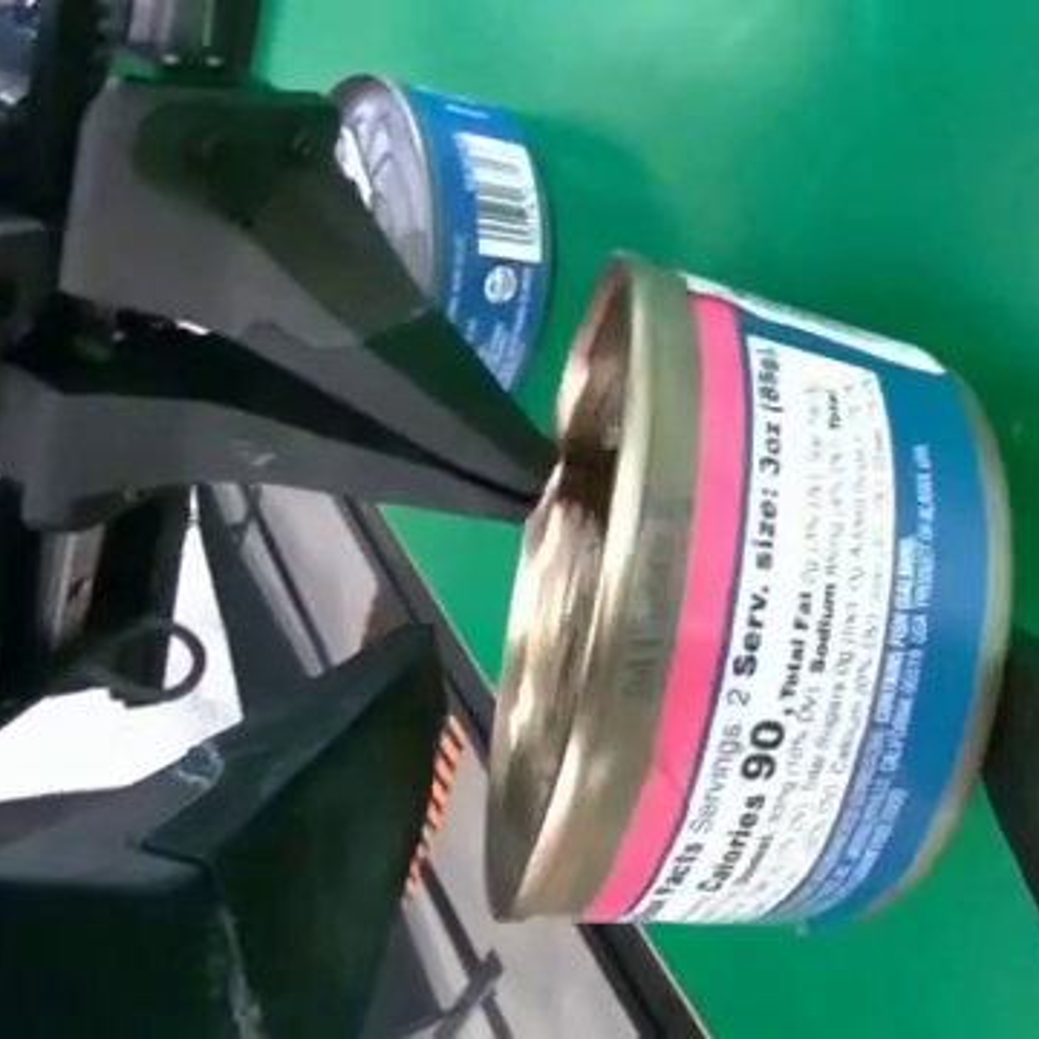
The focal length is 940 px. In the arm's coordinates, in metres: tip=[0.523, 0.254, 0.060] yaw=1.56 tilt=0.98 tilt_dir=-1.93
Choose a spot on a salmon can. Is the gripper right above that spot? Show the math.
Salmon can: pixel (766, 581)
Going straight down, the gripper lands at: (724, 670)
Error right in the image ≈ 0.014 m
Error up in the image ≈ 0.013 m
Image right, in the arm's axes = (cos(yaw), sin(yaw)) = (cos(1.56), sin(1.56)) = (0.011, 1.000)
Image up, in the arm's axes = (-sin(yaw), cos(yaw)) = (-1.000, 0.011)
Move = error right * image right + error up * image up = 0.014 * (0.011, 1.000) + 0.013 * (-1.000, 0.011) = (-0.013, 0.014) m
Goal = tip + move = (0.523, 0.254) + (-0.013, 0.014) = (0.510, 0.268) m
Length of the move = sqrt((-0.013)^2 + 0.014^2) = 0.019 m
Lined up (within 0.02 m)? 0.019 < 0.02, so yes
